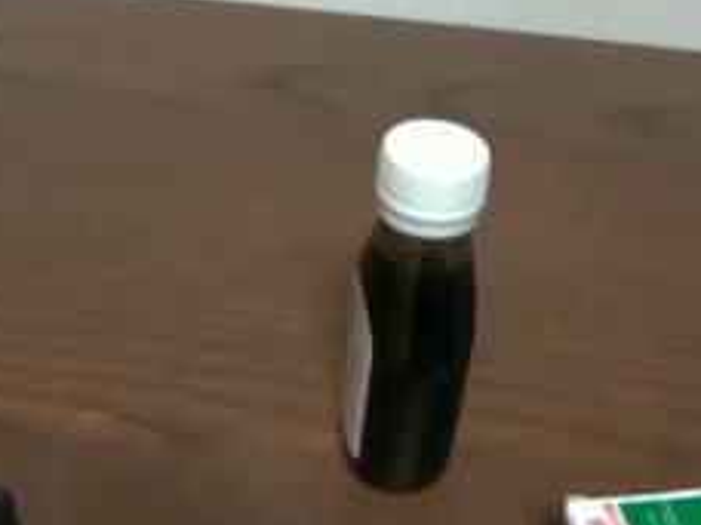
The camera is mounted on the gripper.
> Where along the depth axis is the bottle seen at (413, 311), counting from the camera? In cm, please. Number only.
27.6
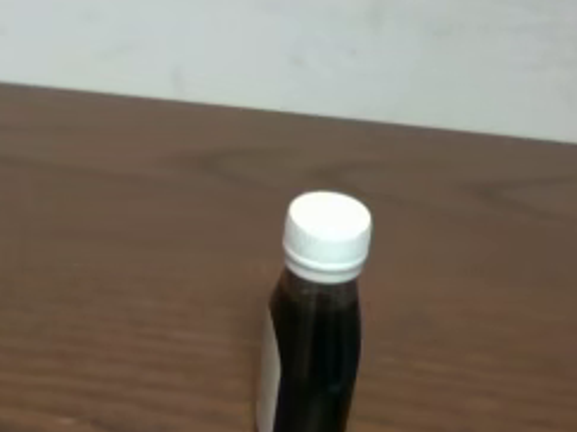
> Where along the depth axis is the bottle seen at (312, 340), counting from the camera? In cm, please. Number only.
27.6
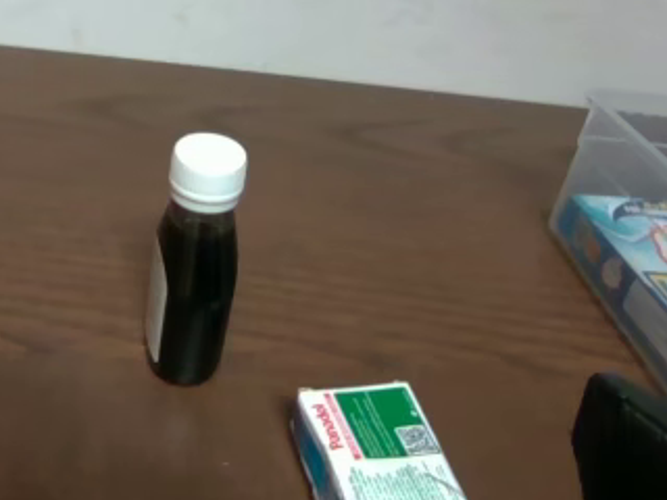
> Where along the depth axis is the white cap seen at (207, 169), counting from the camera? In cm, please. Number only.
25.9
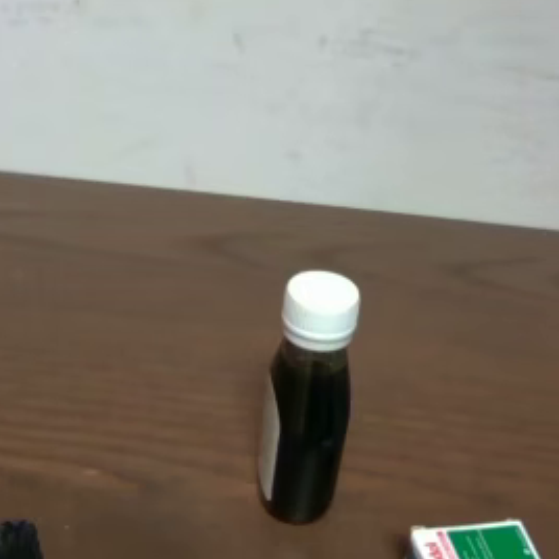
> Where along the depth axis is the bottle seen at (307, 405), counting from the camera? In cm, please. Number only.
27.7
